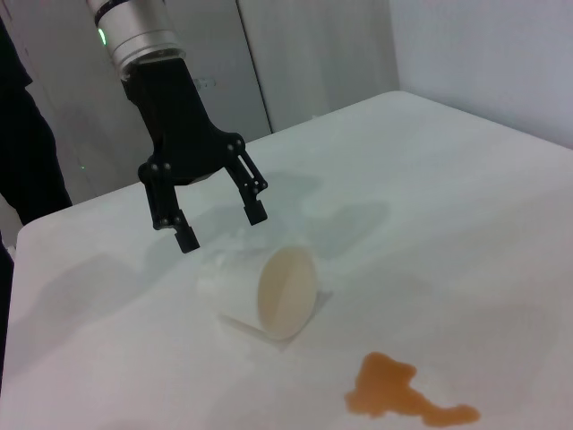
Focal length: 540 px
[request] Measured from the camera, is the spot at [430, 255] farther than the spot at [329, 47]? (Y/N)
[reply] N
[request] the depth at the spot at [38, 393]? Tell me briefly.
[reply] About 43.8 centimetres from the camera.
[request] For this image, is the camera closer to the spot at [331, 395] or not, when compared with the spot at [339, 85]? (Y/N)
[reply] Y
[request] Estimate the distance from the camera to the spot at [227, 366]. Tell me briefly.
[reply] Roughly 41.9 centimetres from the viewpoint.
[request] Give me the depth of the spot at [160, 52]. Tell me briefly.
[reply] It's 40.1 centimetres away.
